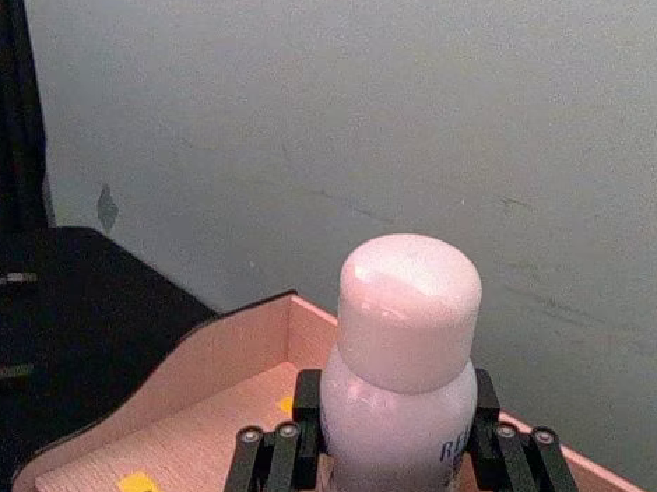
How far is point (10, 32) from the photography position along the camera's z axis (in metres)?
0.876

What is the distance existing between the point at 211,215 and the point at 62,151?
433 mm

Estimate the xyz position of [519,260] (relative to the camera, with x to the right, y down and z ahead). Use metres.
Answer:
(0.130, 0.010, 0.367)

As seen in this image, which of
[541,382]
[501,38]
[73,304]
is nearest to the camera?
[501,38]

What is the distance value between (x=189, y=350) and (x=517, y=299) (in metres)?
0.220

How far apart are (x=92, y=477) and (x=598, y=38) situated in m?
0.369

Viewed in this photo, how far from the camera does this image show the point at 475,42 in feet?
1.144

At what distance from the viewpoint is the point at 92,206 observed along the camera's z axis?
0.880 meters

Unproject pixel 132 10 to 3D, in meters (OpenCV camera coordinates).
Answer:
(-0.233, -0.280, 0.653)

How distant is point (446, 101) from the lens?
1.236 ft

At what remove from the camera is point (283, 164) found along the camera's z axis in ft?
1.718

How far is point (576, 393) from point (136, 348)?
428 mm

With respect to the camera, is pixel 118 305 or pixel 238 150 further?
pixel 118 305

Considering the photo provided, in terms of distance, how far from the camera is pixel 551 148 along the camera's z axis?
331 millimetres

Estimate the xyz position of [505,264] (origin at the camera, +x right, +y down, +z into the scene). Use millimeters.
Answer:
(123, 13, 375)

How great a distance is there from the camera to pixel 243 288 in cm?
62.3

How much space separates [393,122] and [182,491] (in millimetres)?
282

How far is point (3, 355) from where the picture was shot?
0.558 m

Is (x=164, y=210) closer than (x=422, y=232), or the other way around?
(x=422, y=232)

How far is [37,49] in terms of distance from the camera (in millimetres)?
894

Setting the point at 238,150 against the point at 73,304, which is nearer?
the point at 238,150

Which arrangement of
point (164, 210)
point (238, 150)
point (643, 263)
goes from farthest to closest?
point (164, 210), point (238, 150), point (643, 263)

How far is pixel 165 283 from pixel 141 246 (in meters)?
0.097
